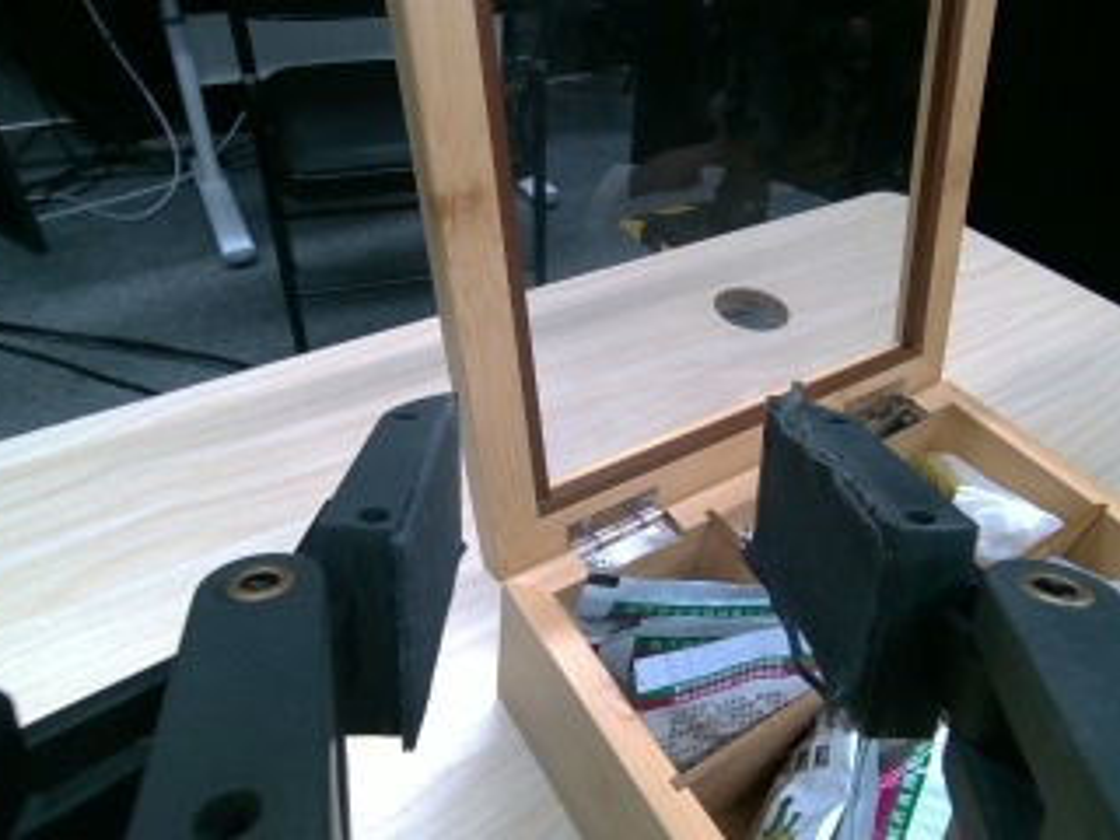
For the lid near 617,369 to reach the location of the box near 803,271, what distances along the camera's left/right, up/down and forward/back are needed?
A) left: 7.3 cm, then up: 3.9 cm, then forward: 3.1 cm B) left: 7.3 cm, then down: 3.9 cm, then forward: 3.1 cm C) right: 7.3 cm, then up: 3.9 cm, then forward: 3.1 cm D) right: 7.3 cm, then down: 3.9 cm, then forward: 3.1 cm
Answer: C
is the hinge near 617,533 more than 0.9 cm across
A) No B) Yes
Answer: B
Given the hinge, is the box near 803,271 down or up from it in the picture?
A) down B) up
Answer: B
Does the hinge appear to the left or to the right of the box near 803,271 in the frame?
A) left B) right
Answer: A
